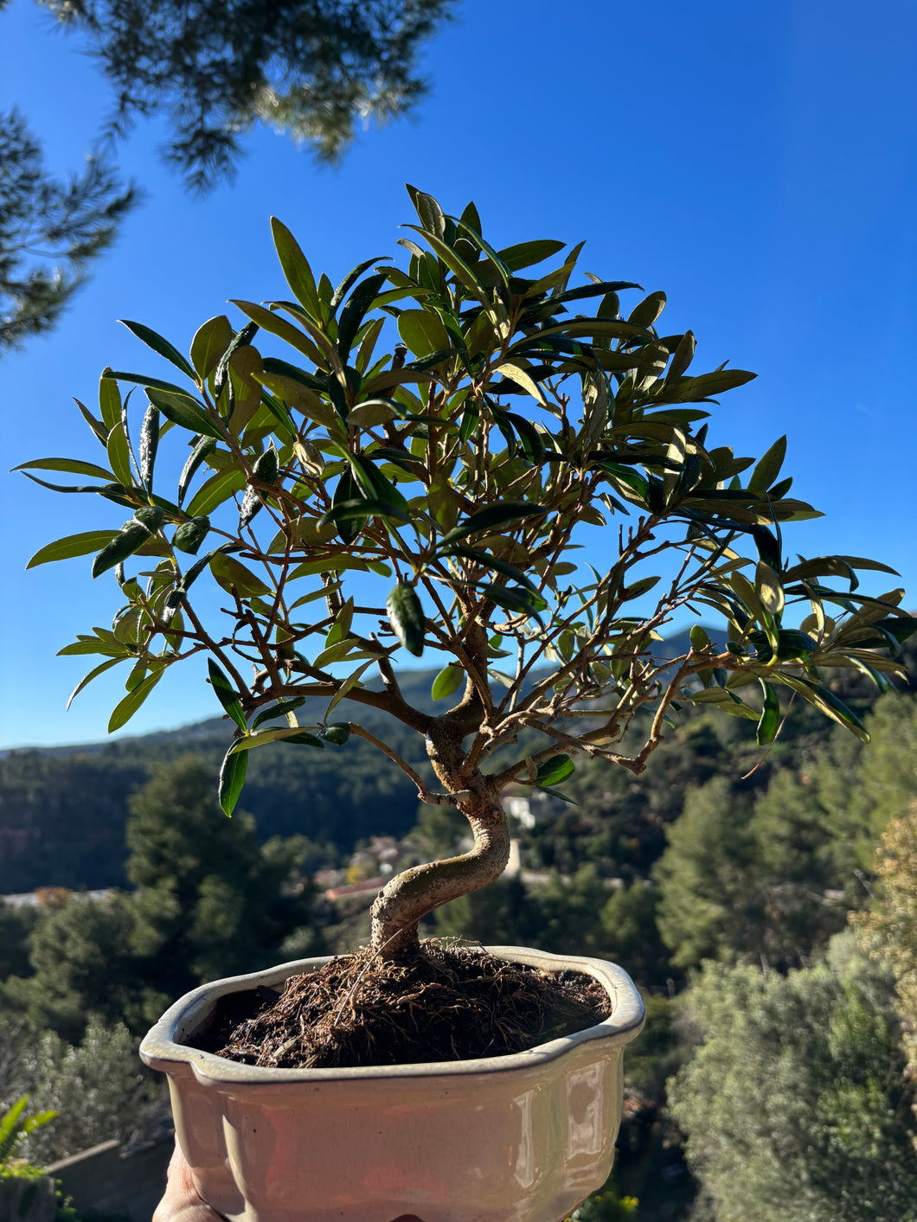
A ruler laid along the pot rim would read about 19.3 centimetres.
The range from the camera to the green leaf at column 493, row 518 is 31.8 centimetres.
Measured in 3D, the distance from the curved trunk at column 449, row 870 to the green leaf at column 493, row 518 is 17.5 centimetres.
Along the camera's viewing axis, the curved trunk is 42.0 centimetres out.
